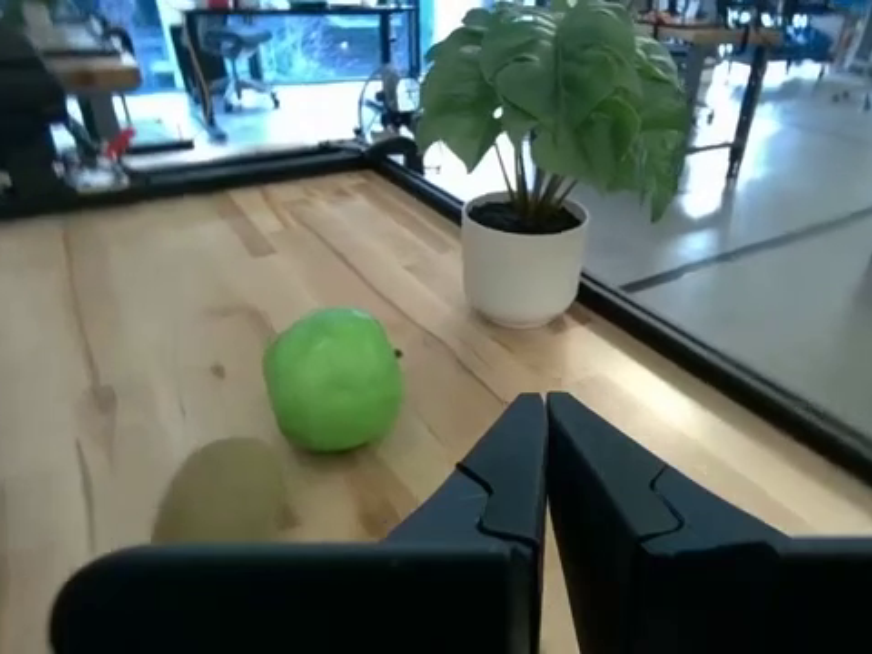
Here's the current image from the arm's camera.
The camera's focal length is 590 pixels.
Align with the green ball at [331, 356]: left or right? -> left
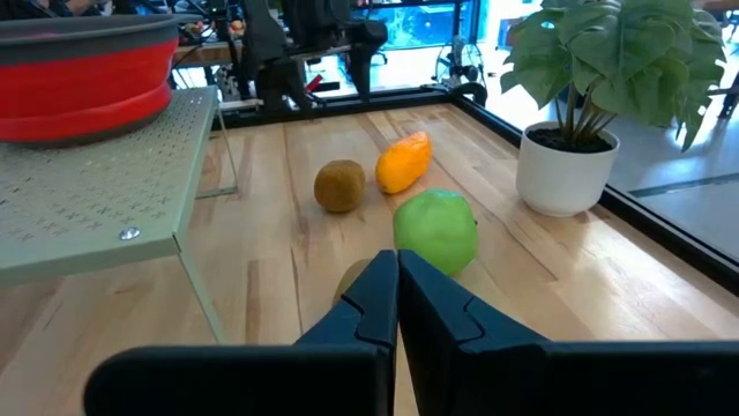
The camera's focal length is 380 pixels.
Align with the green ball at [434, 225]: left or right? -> right
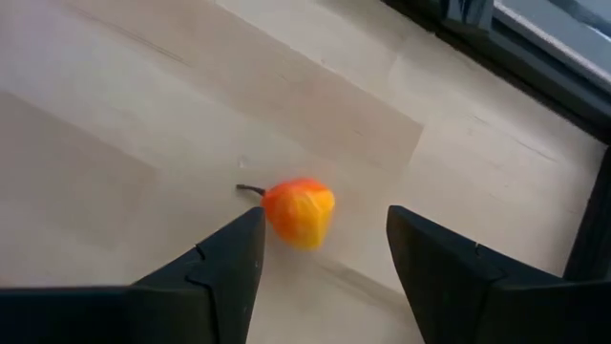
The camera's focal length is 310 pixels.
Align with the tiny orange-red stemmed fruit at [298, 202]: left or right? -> left
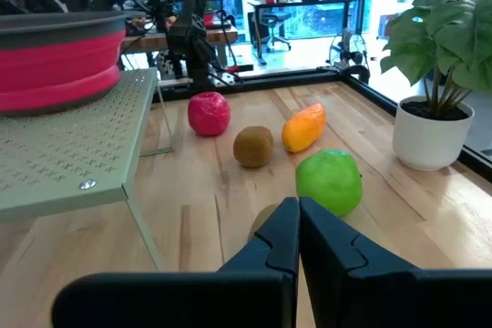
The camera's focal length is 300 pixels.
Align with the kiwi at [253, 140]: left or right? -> left
